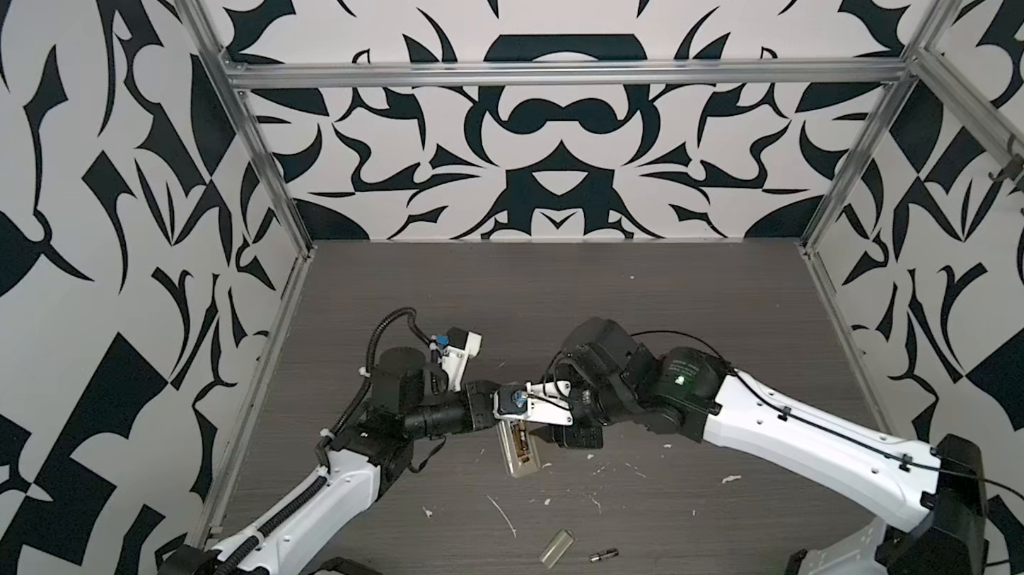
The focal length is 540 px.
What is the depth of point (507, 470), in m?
0.75
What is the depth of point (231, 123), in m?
1.00
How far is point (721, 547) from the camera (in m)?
0.82
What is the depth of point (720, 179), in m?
1.14
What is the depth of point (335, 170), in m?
1.12
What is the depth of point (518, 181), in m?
1.15
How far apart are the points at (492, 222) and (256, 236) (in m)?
0.49
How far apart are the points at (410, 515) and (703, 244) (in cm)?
84.7
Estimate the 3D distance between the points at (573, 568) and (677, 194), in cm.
77.7
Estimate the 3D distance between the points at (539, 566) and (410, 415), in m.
0.32
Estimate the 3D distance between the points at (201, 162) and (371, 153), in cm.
30.4
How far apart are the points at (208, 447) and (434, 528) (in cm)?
42.9
